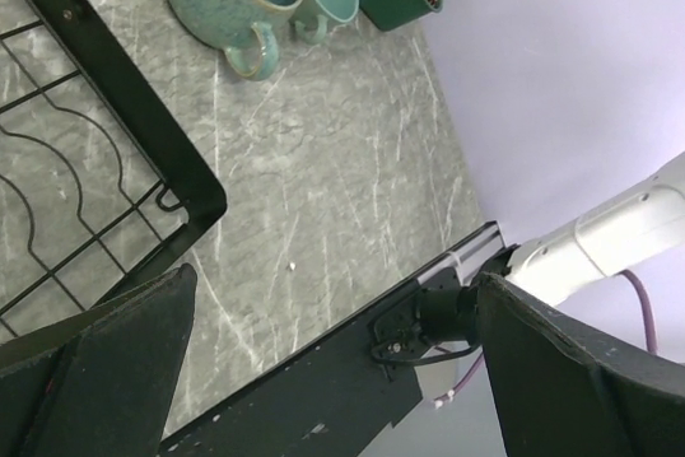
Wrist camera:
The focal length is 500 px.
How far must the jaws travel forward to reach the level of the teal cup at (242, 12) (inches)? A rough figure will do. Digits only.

12

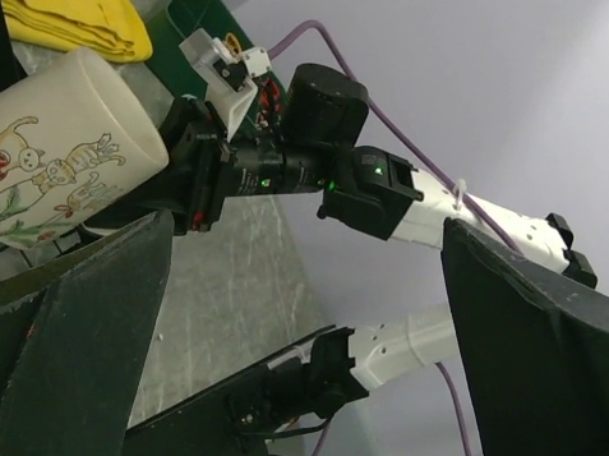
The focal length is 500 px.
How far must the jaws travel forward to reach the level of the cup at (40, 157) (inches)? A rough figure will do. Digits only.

5

